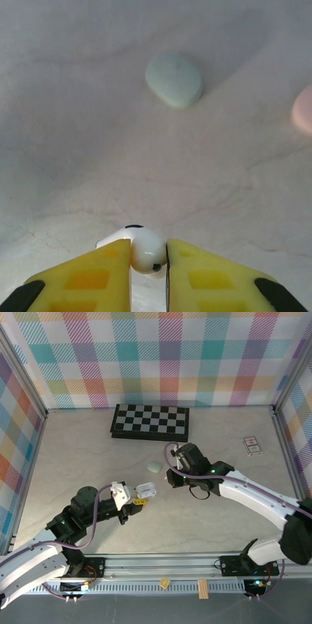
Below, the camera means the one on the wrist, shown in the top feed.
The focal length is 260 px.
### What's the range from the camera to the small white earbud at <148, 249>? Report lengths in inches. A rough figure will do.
3 inches

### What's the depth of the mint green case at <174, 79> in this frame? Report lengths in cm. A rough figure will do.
24 centimeters

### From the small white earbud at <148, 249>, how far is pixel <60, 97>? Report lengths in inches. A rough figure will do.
10 inches

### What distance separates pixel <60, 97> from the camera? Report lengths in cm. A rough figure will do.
30 centimeters

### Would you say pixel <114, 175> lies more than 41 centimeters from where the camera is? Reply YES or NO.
NO

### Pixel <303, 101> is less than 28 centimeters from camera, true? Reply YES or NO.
YES

